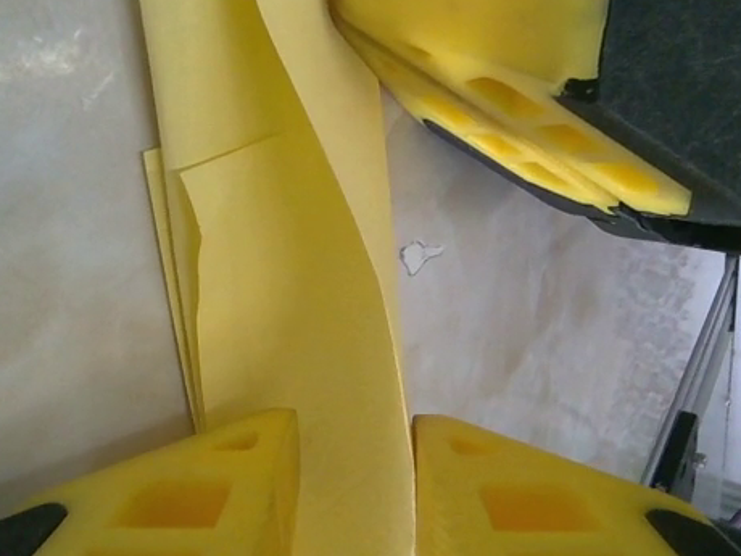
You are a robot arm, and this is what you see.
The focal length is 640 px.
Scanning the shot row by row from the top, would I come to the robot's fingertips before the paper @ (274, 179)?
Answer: no
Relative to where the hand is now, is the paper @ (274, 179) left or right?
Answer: left
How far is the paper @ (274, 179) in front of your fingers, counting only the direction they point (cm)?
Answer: 1.5 cm
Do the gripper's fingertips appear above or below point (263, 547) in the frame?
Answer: above
